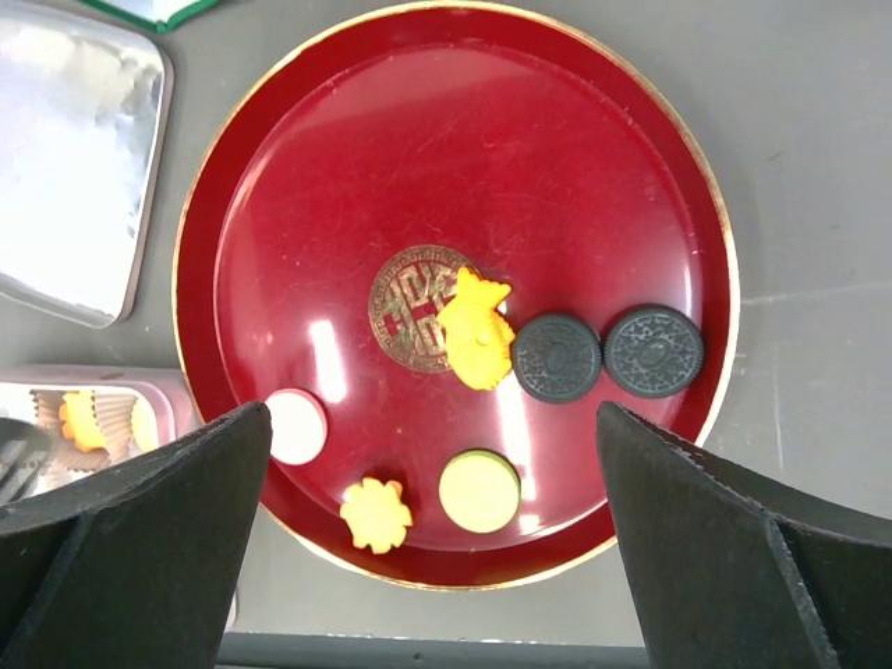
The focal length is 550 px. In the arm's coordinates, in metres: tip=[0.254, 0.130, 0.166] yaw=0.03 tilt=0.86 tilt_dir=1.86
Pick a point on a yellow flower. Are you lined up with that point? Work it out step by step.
Yellow flower: pixel (377, 516)
Spot straight below the gripper: (512, 365)
Error right in the image ≈ -0.077 m
Error up in the image ≈ -0.089 m
Image right, in the arm's axes = (cos(yaw), sin(yaw)) = (cos(0.03), sin(0.03)) = (1.000, 0.030)
Image up, in the arm's axes = (-sin(yaw), cos(yaw)) = (-0.030, 1.000)
Move = error right × image right + error up × image up = -0.077 × (1.000, 0.030) + (-0.089) × (-0.030, 1.000) = (-0.074, -0.091) m
Target = tip + move = (0.254, 0.130) + (-0.074, -0.091) = (0.180, 0.039) m
Length of the move = √((-0.074)² + (-0.091)²) = 0.117 m
Lined up (within 0.02 m)? 0.117 ≥ 0.02, so no
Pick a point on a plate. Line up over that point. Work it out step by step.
Plate: pixel (428, 140)
Spot straight below the gripper: (512, 365)
Error right in the image ≈ -0.048 m
Error up in the image ≈ 0.119 m
Image right, in the arm's axes = (cos(yaw), sin(yaw)) = (cos(0.03), sin(0.03)) = (1.000, 0.030)
Image up, in the arm's axes = (-sin(yaw), cos(yaw)) = (-0.030, 1.000)
Move = error right × image right + error up × image up = -0.048 × (1.000, 0.030) + 0.119 × (-0.030, 1.000) = (-0.052, 0.118) m
Target = tip + move = (0.254, 0.130) + (-0.052, 0.118) = (0.202, 0.248) m
Length of the move = √((-0.052)² + 0.118²) = 0.129 m
Lined up before moving (within 0.02 m)? 0.129 ≥ 0.02, so no
